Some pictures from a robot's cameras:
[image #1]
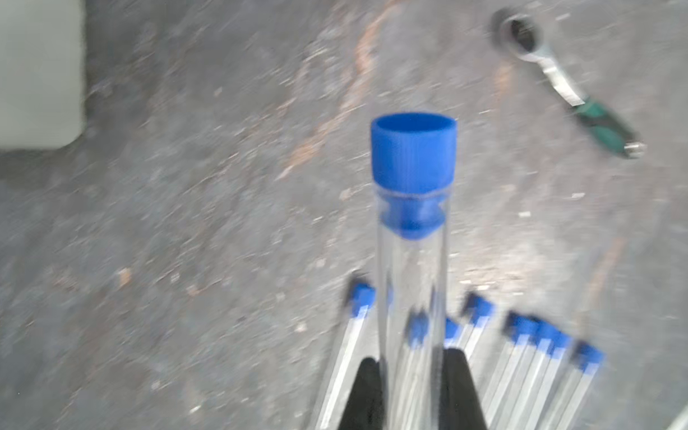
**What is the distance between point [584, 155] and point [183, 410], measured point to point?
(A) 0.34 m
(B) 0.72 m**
A

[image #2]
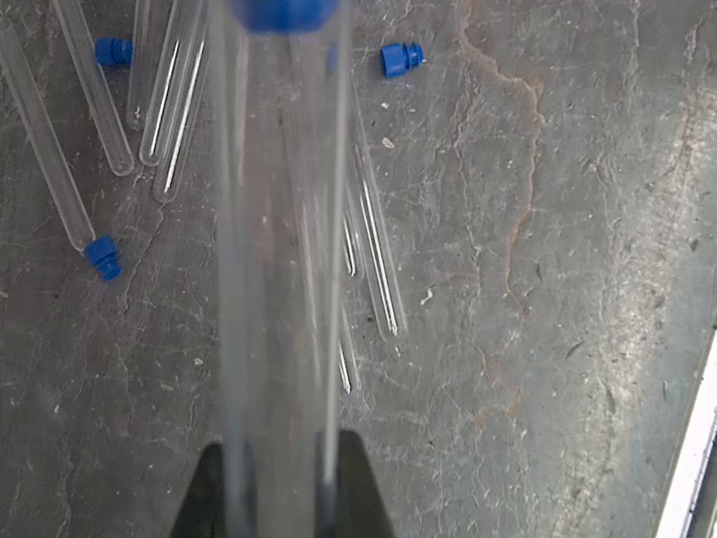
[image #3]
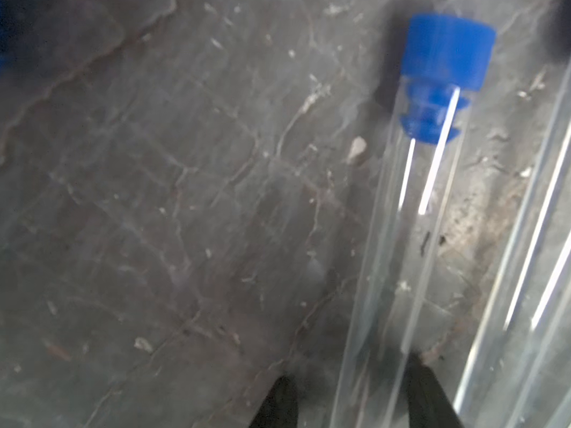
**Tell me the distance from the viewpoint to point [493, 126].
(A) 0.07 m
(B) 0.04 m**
A

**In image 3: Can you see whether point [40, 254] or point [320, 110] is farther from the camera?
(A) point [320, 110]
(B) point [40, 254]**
B

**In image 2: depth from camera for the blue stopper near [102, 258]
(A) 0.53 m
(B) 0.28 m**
B

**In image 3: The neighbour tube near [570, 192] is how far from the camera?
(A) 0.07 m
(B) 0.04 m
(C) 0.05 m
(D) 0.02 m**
A

